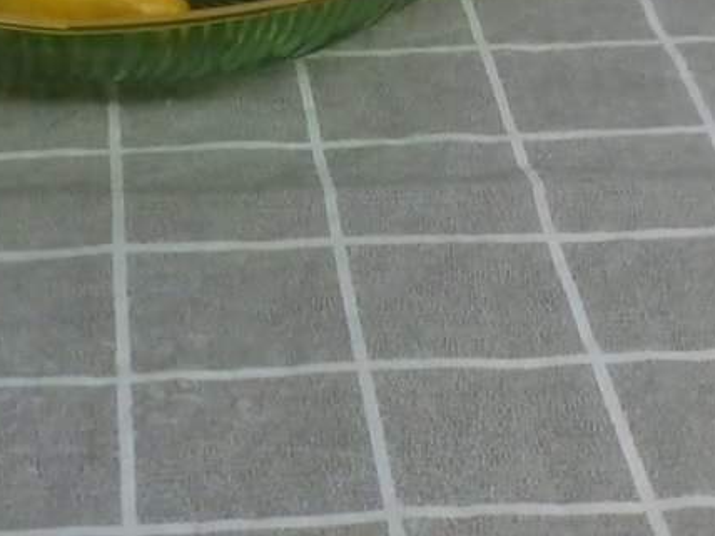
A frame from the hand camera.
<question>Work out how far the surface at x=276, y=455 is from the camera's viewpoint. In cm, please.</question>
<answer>approximately 28.2cm</answer>
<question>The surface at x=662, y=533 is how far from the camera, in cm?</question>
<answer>approximately 27.4cm</answer>
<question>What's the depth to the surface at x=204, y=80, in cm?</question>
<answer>approximately 37.4cm</answer>
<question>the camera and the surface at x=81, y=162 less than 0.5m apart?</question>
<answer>yes</answer>
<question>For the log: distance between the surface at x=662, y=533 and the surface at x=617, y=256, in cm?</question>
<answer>approximately 7.7cm</answer>
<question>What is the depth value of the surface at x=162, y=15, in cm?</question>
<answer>approximately 33.5cm</answer>
